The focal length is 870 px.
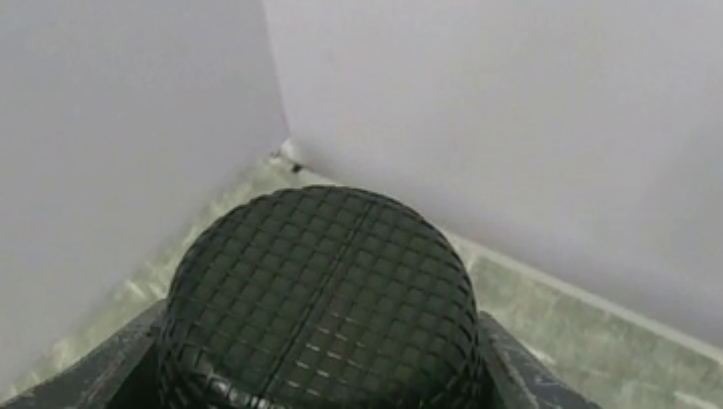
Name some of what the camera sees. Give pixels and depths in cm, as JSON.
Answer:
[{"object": "black microphone", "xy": [322, 359], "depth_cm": 10.8}]

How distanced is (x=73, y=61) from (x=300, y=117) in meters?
0.239

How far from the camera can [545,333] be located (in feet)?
1.994

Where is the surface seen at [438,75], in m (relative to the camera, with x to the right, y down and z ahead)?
(0.056, -0.093, 0.626)

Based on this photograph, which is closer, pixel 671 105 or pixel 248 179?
pixel 671 105

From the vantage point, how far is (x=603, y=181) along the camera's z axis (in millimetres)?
596

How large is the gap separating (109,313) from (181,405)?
0.571m

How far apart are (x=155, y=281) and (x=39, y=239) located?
10.6cm

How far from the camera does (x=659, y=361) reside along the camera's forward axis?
585 millimetres

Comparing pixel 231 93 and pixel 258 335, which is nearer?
pixel 258 335

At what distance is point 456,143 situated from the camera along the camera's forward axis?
2.164 feet

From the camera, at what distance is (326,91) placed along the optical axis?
2.342ft

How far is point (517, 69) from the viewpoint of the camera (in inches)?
22.75

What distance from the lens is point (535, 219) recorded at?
0.660m

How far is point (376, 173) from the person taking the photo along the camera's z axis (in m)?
0.745

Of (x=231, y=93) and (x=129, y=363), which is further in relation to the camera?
(x=231, y=93)

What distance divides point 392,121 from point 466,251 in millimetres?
118

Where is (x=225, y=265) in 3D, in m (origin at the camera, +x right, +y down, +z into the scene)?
(-0.019, 0.008, 0.119)
